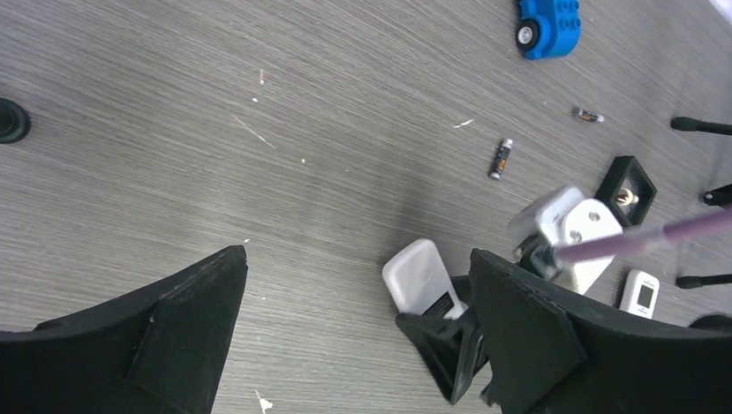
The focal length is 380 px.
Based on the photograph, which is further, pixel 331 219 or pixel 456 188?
pixel 456 188

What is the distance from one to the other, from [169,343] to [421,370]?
302 mm

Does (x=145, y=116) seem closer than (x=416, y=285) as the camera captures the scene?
Yes

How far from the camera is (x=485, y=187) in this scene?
14.72 inches

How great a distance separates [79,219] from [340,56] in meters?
0.214

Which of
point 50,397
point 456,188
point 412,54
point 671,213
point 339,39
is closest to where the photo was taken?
point 50,397

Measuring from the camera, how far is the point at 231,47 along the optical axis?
26.7 cm

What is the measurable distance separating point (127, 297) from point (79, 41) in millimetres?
217

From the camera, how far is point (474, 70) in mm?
362

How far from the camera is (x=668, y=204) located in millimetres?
517

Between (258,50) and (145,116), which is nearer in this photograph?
(145,116)

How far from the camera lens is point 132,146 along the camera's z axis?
0.799 ft

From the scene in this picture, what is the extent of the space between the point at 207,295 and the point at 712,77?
0.732 meters

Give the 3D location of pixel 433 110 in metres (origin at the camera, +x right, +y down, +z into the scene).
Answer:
(0.061, -0.087, 0.344)

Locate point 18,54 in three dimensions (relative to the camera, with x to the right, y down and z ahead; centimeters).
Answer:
(-20.1, -8.8, 21.7)

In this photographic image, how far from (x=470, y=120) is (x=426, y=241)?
0.126m

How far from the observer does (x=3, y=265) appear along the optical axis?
21.8cm

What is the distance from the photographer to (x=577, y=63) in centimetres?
42.4

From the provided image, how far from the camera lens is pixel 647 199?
18.31 inches

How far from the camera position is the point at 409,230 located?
1.107ft

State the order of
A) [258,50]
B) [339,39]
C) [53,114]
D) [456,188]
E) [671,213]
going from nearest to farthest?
[53,114], [258,50], [339,39], [456,188], [671,213]

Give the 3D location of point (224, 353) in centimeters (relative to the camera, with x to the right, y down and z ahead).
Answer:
(-4.7, 4.9, 12.6)

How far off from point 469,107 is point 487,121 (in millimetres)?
26
